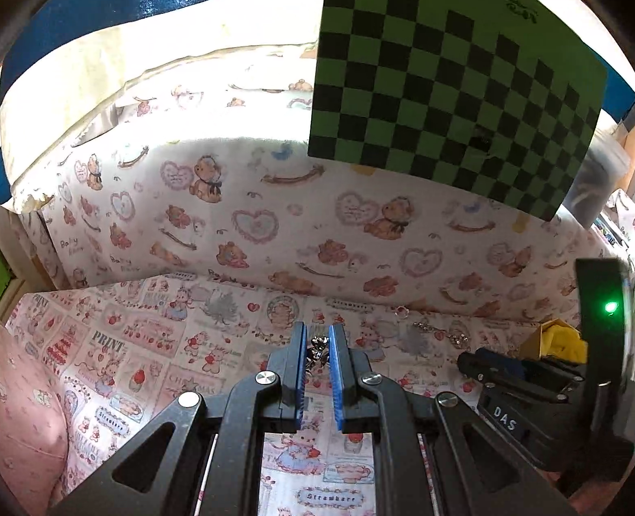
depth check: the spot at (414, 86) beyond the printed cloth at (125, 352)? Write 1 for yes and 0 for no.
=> 0
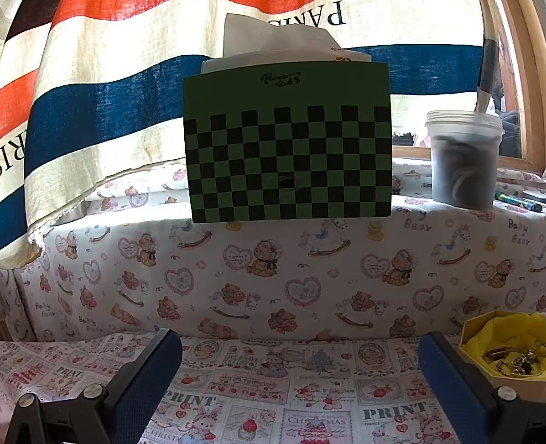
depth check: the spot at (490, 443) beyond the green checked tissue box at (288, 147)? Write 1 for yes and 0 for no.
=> 0
